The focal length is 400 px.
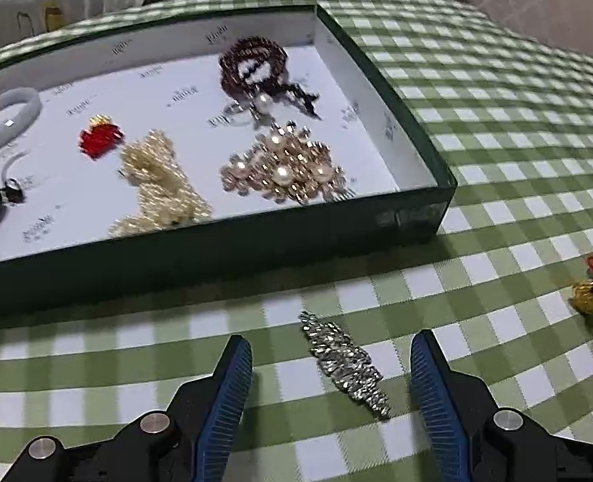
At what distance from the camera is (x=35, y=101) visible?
23.4 centimetres

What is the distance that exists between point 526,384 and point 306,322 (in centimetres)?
8.9

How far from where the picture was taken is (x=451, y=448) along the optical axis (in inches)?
2.89

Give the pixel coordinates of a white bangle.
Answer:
[4,119]

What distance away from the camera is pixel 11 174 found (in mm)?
196

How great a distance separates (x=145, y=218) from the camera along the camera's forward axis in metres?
0.17

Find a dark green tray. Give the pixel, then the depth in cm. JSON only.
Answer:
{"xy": [145, 265], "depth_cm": 13.7}

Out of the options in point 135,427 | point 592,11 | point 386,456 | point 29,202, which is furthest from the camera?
point 592,11

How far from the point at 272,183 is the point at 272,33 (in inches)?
6.43

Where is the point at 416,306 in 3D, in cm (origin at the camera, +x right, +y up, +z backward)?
(4.7, -2.6, -15.2)

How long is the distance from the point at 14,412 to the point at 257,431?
9.7 centimetres

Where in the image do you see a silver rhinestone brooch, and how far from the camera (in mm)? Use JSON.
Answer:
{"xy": [344, 365], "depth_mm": 131}

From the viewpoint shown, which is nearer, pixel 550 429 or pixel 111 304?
pixel 550 429

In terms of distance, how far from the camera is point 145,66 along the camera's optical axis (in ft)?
0.88

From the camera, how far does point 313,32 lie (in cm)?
28.4

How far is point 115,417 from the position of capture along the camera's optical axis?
12.0cm

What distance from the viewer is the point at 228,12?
10.27 inches

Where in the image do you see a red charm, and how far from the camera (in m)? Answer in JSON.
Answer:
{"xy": [100, 139], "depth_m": 0.203}

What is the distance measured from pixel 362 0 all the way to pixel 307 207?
432 millimetres

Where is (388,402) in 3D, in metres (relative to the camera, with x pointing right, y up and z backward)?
(0.031, -0.055, -0.127)

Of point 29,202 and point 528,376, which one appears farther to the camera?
point 29,202
